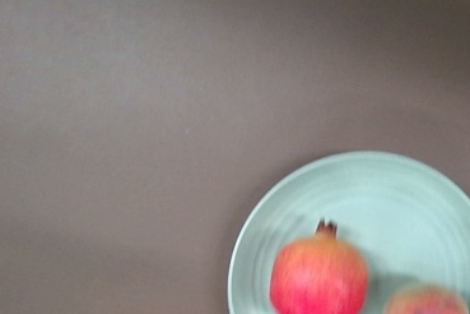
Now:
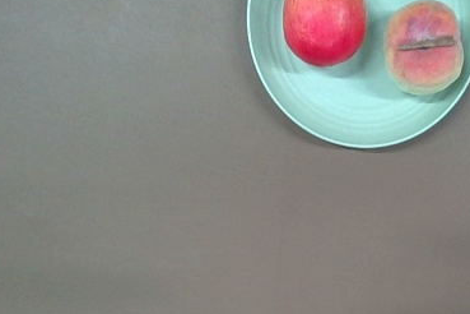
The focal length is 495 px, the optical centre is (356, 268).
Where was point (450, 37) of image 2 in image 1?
out of view
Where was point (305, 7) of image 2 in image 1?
[299, 278]
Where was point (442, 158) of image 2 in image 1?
out of view
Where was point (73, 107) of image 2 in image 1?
[5, 307]
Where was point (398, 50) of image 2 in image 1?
out of view
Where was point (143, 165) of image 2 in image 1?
out of view
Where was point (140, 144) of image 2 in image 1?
out of view
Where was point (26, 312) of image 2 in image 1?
out of view
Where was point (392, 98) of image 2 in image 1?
out of view
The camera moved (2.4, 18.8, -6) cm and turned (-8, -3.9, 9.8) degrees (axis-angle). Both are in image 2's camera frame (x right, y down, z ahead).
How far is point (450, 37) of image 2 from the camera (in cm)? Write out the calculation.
In image 1: out of view, so can't triangulate
Depth by eye ≈ 43.2 cm
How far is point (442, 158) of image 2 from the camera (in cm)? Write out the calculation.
In image 1: out of view, so can't triangulate
Depth by eye ≈ 52.8 cm
